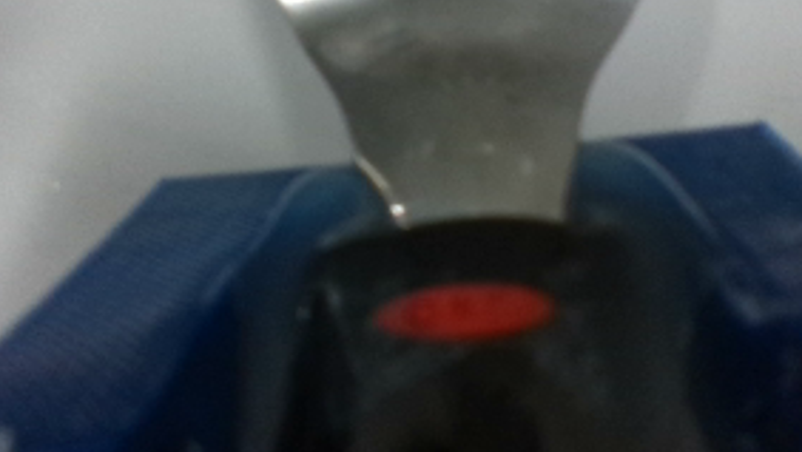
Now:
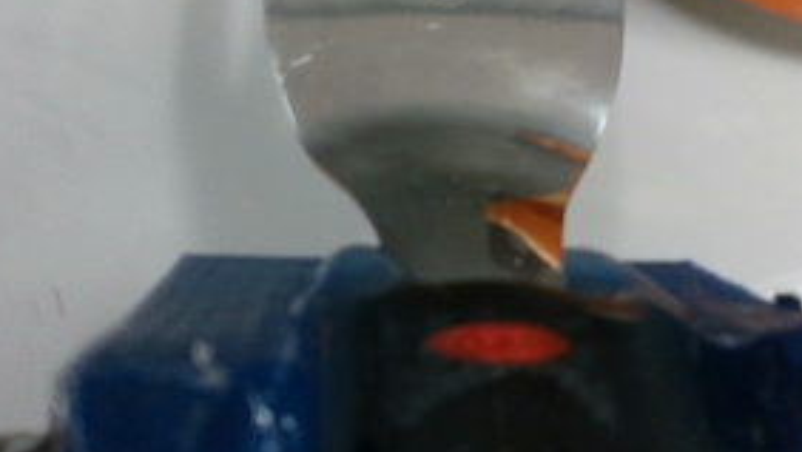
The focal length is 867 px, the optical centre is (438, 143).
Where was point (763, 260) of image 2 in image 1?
out of view
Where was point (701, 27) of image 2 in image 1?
out of view
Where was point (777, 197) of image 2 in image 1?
out of view
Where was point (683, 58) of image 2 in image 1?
out of view
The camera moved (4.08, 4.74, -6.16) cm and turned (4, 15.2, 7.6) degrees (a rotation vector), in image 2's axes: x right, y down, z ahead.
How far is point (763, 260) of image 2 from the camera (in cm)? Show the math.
In image 1: out of view, so can't triangulate
Depth ≈ 15.6 cm
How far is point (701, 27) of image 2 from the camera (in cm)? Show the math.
In image 1: out of view, so can't triangulate
Depth ≈ 17.5 cm
